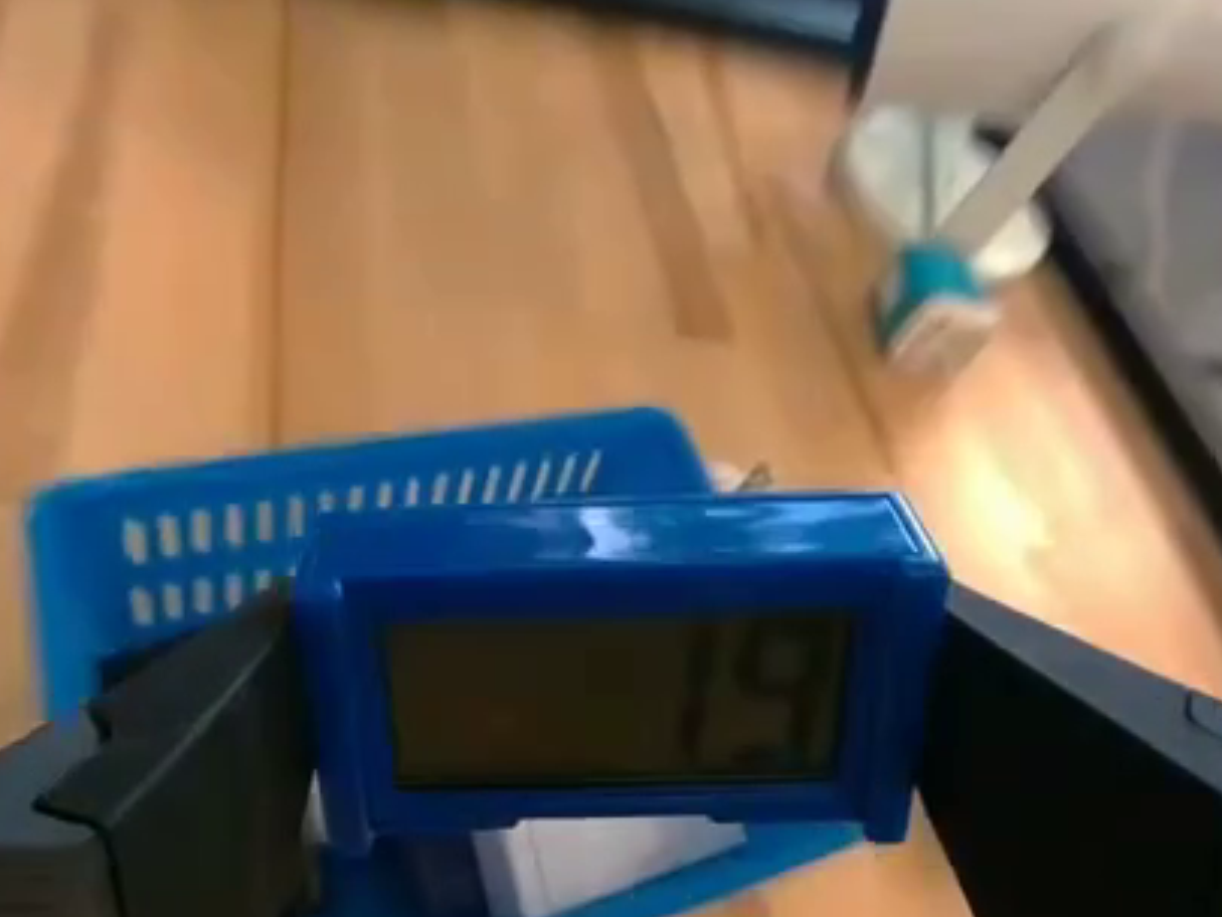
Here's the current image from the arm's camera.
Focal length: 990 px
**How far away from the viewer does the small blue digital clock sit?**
9.4 cm or so.

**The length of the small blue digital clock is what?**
Around 5.8 cm long.

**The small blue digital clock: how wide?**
My estimate is 3.2 cm.

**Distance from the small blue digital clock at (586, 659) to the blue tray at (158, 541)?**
14.5 cm or so.

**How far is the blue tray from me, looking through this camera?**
The blue tray sits about 21.1 cm away.

